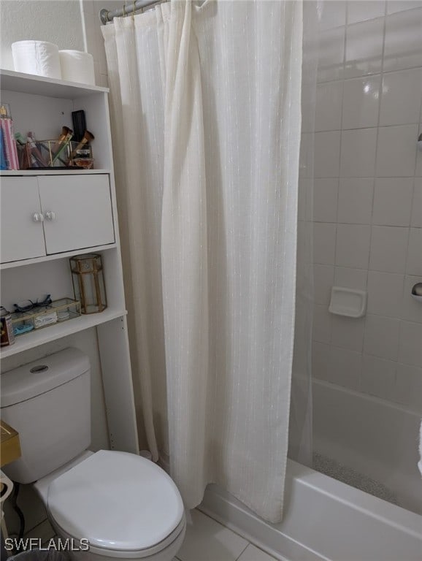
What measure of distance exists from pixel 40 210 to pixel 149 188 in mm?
443

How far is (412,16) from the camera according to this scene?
1537 mm

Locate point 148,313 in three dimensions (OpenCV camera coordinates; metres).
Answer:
(-0.27, 0.14, 1.74)

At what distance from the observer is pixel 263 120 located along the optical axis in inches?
46.3

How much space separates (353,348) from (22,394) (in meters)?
1.47

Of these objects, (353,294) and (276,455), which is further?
(353,294)

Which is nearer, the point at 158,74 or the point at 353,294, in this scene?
the point at 158,74

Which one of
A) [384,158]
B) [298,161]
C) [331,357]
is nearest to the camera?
[298,161]

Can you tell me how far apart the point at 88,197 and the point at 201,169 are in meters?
0.41

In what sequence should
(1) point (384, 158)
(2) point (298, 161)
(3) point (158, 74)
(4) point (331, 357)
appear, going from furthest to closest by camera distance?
1. (4) point (331, 357)
2. (1) point (384, 158)
3. (3) point (158, 74)
4. (2) point (298, 161)

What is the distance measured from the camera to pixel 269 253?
1.27 m

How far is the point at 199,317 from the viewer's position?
1417mm

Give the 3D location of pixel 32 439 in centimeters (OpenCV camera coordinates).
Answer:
(-62, 55, 139)

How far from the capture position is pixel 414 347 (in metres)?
1.80

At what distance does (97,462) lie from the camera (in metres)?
1.45

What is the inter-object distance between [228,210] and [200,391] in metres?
0.68

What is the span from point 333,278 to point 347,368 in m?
0.46

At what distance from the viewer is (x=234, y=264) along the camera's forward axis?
1368 millimetres

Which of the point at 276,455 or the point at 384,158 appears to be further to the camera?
the point at 384,158

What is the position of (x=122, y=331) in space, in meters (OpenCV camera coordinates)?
(-0.36, 0.21, 1.61)

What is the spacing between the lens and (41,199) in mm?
1261

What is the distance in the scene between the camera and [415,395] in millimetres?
1832

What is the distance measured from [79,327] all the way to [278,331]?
701 millimetres
